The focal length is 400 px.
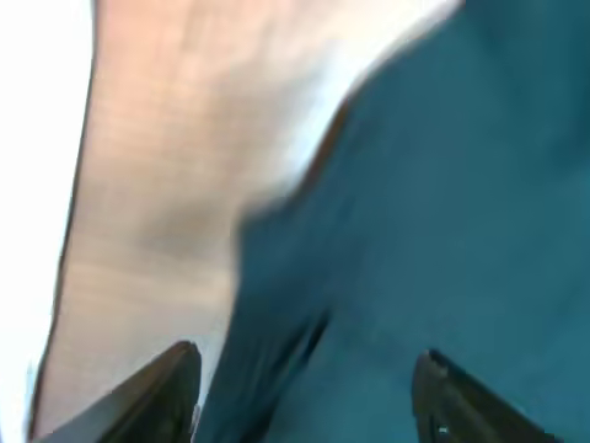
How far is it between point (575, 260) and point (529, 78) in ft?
0.325

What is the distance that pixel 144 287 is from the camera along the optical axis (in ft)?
0.659

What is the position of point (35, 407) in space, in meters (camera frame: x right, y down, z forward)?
(-0.131, 0.094, 0.204)

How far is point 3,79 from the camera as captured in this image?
17.1 cm

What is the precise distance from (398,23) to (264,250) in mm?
130

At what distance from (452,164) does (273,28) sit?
111mm

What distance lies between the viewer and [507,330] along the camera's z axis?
205 millimetres

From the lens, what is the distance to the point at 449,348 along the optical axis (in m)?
0.204

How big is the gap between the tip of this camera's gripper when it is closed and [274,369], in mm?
120

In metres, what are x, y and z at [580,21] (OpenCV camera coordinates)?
(0.146, -0.102, 0.197)

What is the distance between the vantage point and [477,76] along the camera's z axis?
198mm

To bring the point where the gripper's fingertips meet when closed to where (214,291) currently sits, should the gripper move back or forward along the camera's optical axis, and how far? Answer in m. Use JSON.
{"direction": "forward", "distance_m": 0.107}

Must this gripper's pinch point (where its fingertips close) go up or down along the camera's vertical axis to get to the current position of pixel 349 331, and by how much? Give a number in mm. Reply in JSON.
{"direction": "down", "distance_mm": 23}

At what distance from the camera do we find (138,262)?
7.87 inches

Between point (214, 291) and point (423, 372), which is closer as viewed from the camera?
point (423, 372)

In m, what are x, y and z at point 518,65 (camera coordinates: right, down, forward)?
(0.114, -0.079, 0.198)

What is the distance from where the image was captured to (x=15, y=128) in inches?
6.88

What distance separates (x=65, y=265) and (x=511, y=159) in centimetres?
23.1

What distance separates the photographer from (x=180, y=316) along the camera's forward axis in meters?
0.203

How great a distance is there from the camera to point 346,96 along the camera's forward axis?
0.645ft

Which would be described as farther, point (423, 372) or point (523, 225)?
point (523, 225)

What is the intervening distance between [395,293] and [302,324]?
0.050 m

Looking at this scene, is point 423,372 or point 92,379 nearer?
point 423,372

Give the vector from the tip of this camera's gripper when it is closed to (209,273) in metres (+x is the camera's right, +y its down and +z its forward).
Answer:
(-0.045, -0.008, 0.106)
